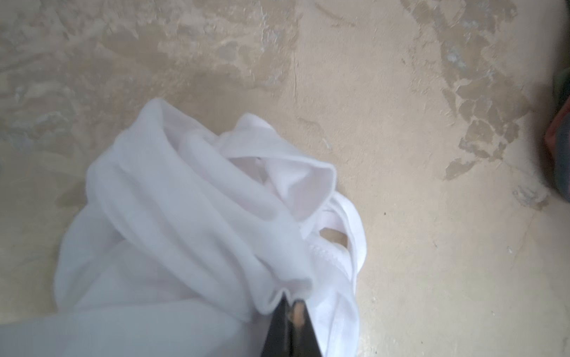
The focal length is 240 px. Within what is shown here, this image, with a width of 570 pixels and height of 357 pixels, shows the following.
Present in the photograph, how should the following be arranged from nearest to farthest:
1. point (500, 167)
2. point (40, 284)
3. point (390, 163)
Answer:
point (40, 284)
point (390, 163)
point (500, 167)

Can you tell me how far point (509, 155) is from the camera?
207mm

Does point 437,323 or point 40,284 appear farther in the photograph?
point 437,323

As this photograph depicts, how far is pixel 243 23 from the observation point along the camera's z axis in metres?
0.164

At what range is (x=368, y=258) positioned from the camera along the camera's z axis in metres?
0.175

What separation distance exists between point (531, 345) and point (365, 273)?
0.175 metres

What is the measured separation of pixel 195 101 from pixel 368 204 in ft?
0.455

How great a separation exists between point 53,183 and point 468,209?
0.961ft

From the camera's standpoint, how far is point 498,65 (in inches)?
8.21

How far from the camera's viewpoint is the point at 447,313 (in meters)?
0.187

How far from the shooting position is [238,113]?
16.1cm

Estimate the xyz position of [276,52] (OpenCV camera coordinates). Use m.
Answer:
(-0.006, -0.083, 0.168)

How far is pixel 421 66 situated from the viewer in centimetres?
19.2

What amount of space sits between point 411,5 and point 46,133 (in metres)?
0.270

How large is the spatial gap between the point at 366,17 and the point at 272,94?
0.098 metres

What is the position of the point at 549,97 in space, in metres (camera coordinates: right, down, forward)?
(0.254, -0.072, 0.220)

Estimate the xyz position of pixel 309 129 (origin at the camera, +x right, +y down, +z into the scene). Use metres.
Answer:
(0.018, -0.033, 0.170)

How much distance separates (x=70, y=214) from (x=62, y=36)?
0.097 metres

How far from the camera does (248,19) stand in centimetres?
16.5

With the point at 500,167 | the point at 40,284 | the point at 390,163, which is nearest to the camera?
the point at 40,284

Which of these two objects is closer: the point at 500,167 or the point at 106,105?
the point at 106,105

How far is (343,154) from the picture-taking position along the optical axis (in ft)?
0.573
